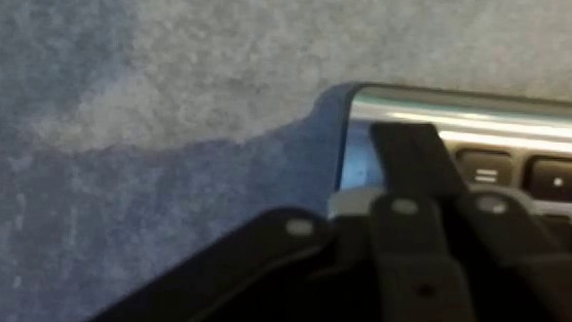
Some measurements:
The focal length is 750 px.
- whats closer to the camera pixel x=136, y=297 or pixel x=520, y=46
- Pixel x=136, y=297.
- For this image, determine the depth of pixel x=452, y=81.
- ~183 mm.
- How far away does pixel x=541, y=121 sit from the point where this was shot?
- ~179 mm.
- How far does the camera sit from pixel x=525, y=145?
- ~178 mm.
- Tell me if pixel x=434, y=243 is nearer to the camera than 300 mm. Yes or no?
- Yes.
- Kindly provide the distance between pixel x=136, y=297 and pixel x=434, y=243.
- ~45 mm.
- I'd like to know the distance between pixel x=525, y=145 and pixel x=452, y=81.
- ~23 mm.
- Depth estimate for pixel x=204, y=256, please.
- ~114 mm.
